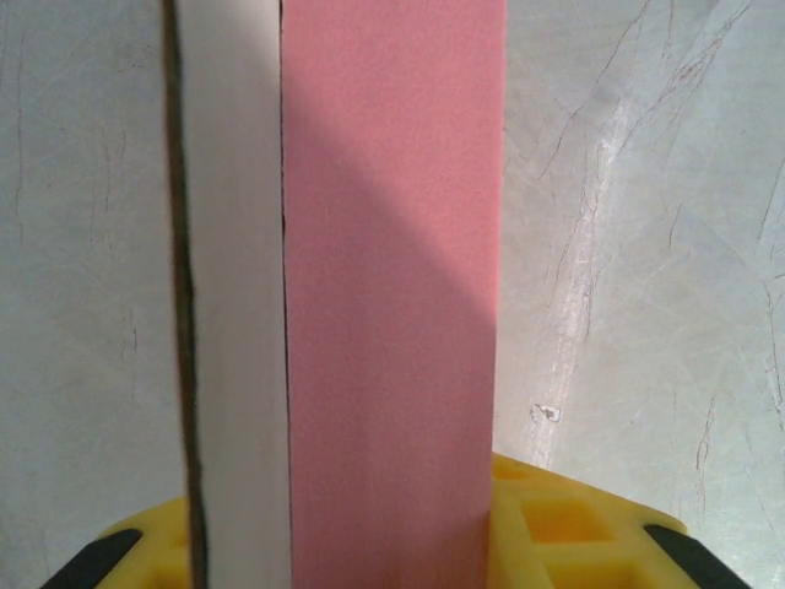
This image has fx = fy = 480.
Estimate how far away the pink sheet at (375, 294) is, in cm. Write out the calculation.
Actual span ~ 2.7 cm
Opposite edges: (286, 294), (496, 294)
Apparent span = 496 - 286 = 210 px
Distance from the camera = focal length * actual span / apparent span = 480 * 2.7 / 210 = 6.2 cm
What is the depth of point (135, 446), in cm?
18.8
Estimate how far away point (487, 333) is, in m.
0.062
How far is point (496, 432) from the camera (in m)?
0.198
